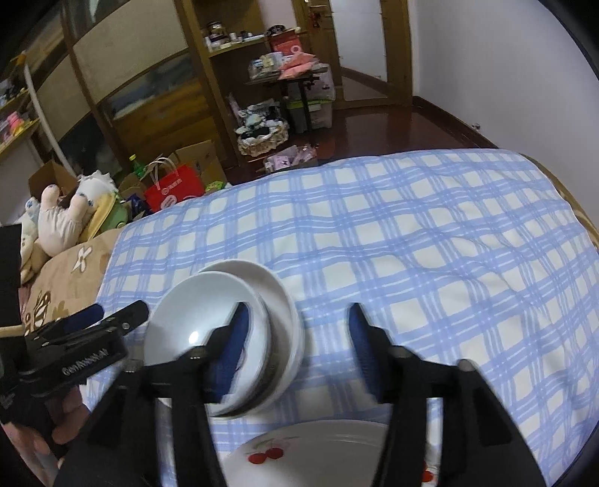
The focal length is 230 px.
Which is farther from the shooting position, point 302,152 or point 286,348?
point 302,152

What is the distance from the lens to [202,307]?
18.9 centimetres

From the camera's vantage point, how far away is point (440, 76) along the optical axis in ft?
3.719

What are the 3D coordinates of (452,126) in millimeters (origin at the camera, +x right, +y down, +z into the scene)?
(1156, -918, 1269)

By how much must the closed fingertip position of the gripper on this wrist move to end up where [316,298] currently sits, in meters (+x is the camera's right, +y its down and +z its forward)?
(0.015, 0.011, 0.085)

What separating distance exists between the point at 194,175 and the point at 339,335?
0.889 m

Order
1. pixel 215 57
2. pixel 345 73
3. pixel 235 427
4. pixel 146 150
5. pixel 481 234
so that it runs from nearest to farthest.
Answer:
pixel 235 427
pixel 481 234
pixel 215 57
pixel 146 150
pixel 345 73

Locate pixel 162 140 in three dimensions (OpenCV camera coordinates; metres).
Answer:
(-0.809, -0.637, 1.086)

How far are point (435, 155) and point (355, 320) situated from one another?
350 millimetres

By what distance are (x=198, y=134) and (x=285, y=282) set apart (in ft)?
4.036

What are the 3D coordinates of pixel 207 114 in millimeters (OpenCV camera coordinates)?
(-491, -719, 1017)

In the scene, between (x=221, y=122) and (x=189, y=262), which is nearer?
(x=189, y=262)

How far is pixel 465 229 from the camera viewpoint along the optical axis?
228 millimetres

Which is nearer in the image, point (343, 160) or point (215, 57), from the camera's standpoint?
point (343, 160)

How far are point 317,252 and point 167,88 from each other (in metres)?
1.310

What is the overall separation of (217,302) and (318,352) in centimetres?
9.8

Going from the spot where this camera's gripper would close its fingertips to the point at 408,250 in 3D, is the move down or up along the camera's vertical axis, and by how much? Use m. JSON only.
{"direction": "up", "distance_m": 0.034}

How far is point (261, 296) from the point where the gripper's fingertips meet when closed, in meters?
0.057

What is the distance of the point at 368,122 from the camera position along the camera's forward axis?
4.781 ft

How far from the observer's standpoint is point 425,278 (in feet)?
0.647

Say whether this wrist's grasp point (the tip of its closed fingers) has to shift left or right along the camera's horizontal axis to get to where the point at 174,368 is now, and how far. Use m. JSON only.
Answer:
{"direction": "left", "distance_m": 0.047}

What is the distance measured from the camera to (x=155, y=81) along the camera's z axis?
83.8cm

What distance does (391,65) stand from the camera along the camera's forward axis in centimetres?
133.2

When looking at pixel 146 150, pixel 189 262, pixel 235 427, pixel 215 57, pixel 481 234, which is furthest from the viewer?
pixel 146 150

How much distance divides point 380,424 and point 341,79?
2.009m

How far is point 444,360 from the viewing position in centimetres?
15.1

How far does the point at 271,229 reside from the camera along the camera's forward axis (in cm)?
28.4
